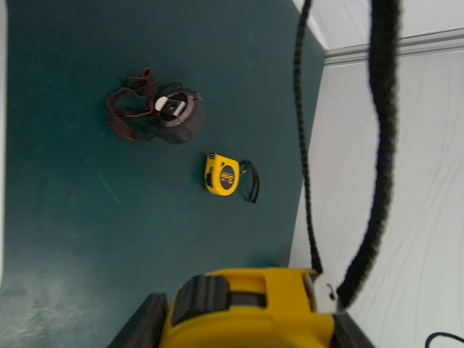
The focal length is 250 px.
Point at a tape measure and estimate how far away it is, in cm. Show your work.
Pixel: (246, 337)
Edge pixels: (162, 333), (333, 333)
Apparent span = 333 - 162 = 171 px
Real span ~ 5.0 cm
Distance from the camera = focal length * real span / apparent span = 250 * 5.0 / 171 = 7.3 cm
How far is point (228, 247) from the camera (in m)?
0.43
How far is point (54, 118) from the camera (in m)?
0.22
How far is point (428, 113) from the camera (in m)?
0.53
